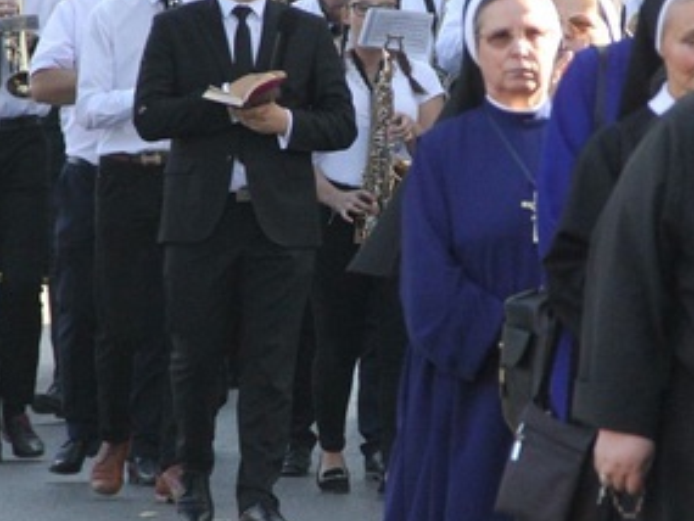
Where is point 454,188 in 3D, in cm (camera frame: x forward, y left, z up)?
(1513, -27, 18)

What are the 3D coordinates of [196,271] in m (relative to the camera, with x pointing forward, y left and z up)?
(20.64, 0.52, -0.04)

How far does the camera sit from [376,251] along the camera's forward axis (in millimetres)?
17693

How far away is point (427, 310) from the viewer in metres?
14.9

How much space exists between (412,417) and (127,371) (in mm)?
7797

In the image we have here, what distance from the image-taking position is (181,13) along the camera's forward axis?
68.2ft

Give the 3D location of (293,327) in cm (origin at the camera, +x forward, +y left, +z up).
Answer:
(2081, 19, -23)

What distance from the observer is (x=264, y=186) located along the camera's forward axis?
20.6 metres

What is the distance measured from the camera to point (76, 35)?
2392cm

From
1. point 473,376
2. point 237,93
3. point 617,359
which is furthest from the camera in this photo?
point 237,93

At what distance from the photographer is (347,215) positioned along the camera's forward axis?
75.7 ft

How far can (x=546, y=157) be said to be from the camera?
1414 centimetres

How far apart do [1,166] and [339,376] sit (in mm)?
2248

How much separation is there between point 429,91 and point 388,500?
322 inches

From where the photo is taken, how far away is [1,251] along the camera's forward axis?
24690 mm

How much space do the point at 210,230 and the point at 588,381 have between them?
26.6 ft

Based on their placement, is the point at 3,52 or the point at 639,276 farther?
the point at 3,52

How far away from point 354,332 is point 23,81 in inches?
72.6

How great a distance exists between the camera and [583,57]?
1416 cm

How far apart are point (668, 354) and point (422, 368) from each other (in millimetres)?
2777

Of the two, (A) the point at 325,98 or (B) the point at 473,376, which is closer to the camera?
(B) the point at 473,376

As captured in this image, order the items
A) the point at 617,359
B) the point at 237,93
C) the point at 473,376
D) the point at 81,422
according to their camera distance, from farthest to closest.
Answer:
the point at 81,422 > the point at 237,93 > the point at 473,376 > the point at 617,359

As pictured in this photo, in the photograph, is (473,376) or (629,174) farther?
(473,376)
